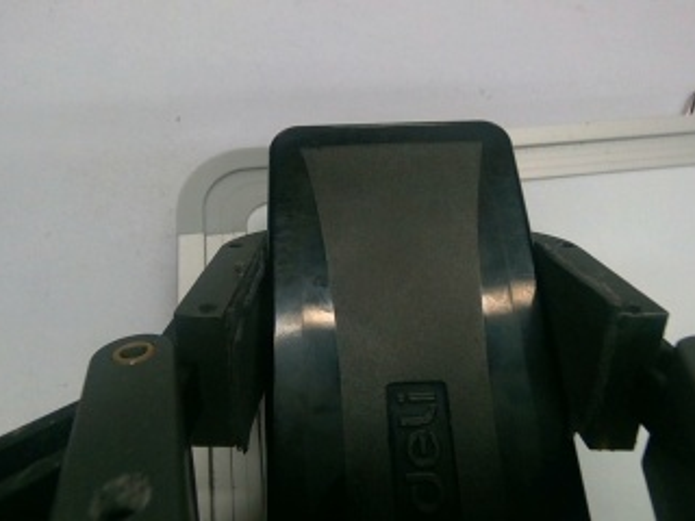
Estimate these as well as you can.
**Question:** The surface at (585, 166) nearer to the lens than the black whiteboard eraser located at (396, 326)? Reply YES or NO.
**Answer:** NO

